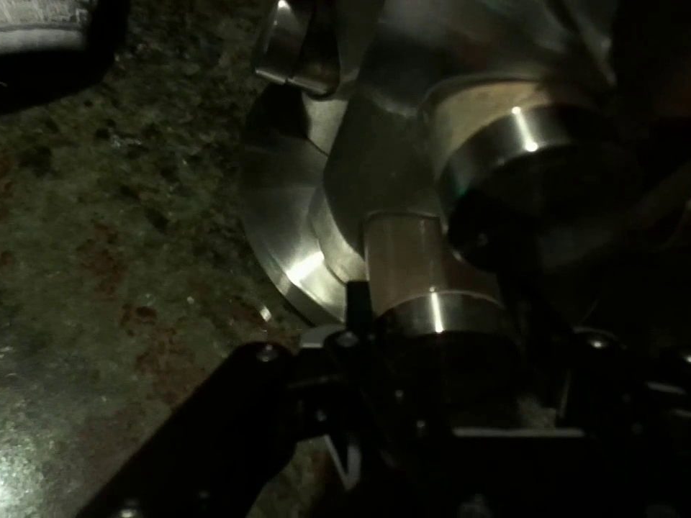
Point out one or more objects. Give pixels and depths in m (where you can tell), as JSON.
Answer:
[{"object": "glass jar", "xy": [405, 263]}, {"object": "neighbour jar", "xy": [517, 136], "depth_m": 0.111}]

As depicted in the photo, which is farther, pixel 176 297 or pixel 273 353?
pixel 176 297

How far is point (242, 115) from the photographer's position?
0.947 ft

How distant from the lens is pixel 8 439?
0.621ft

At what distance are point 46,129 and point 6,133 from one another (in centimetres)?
1.7

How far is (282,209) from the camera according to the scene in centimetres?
22.6

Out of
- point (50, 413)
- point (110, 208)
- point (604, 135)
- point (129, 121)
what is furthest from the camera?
point (129, 121)

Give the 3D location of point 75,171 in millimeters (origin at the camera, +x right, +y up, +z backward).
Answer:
(-127, 41, -247)

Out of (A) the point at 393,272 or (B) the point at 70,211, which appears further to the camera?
(B) the point at 70,211

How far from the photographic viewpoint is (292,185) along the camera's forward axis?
22.7cm

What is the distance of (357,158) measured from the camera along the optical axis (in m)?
0.165

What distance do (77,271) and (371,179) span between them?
0.140 m

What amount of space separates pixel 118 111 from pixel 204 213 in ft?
0.240

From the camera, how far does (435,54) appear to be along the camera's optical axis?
0.122m

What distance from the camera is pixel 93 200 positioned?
0.242 meters

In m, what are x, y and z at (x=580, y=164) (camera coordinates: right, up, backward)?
(0.048, 0.019, -0.109)

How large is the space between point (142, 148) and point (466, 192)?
0.650 ft

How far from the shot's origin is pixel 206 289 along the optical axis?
23.6 centimetres
